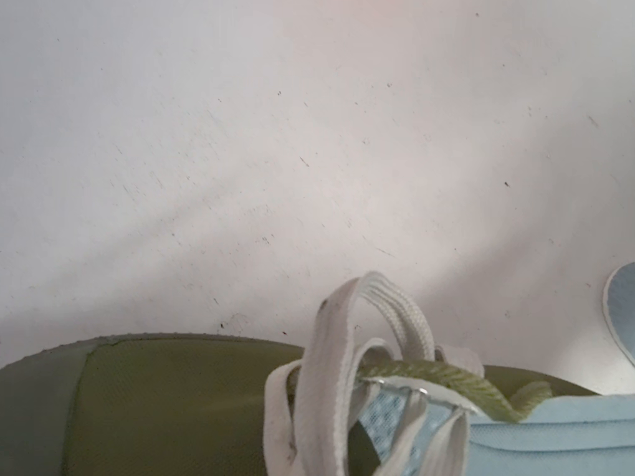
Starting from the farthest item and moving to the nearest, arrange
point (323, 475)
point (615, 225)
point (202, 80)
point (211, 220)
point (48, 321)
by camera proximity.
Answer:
point (615, 225) > point (202, 80) > point (211, 220) > point (48, 321) > point (323, 475)

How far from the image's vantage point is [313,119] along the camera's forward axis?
0.784 feet

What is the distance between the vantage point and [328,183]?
0.743ft

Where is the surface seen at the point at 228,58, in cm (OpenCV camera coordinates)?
(-4.7, -8.7, 24.2)

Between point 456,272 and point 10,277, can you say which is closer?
point 10,277

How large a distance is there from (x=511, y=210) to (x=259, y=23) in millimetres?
175

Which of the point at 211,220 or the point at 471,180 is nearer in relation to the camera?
the point at 211,220

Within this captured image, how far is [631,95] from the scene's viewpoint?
30.2cm

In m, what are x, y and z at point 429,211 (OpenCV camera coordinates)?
(0.063, -0.012, 0.234)

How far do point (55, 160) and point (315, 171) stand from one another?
0.397ft

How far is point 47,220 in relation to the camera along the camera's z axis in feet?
0.624

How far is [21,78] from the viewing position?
0.700 ft

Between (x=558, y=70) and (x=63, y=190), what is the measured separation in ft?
1.001

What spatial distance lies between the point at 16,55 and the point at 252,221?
13.2cm

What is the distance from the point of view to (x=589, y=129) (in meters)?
0.283

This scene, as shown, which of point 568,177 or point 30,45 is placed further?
point 568,177

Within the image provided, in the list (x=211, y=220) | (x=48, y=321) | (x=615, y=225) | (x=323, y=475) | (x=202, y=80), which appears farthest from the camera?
(x=615, y=225)

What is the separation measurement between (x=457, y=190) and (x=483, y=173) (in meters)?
0.022

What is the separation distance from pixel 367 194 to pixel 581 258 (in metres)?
0.135

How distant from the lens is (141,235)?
0.643 feet

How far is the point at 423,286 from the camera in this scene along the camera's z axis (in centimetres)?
21.6

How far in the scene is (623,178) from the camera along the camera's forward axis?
27.3cm

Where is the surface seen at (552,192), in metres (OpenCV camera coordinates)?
(0.145, -0.025, 0.258)
